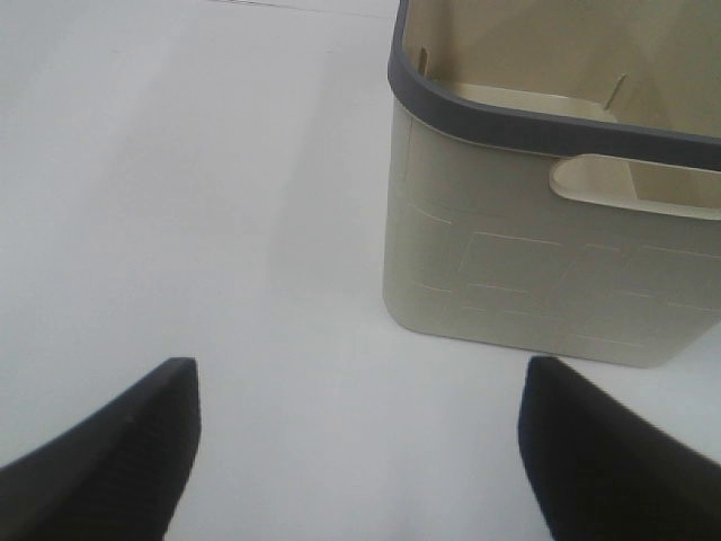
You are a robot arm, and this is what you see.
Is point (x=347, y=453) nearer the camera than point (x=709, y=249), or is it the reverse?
Point (x=709, y=249).
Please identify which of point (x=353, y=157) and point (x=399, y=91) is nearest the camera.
Point (x=399, y=91).
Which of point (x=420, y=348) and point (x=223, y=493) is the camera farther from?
Point (x=420, y=348).
